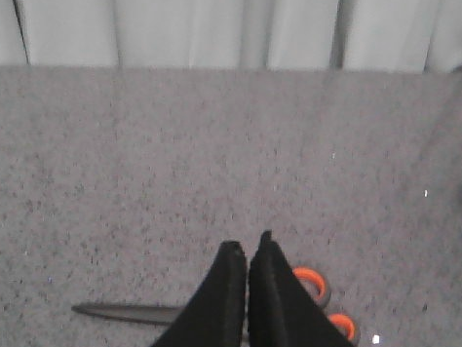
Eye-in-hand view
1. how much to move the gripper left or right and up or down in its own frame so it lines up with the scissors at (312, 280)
51 millimetres right and 164 millimetres down
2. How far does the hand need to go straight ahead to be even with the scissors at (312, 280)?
218 millimetres
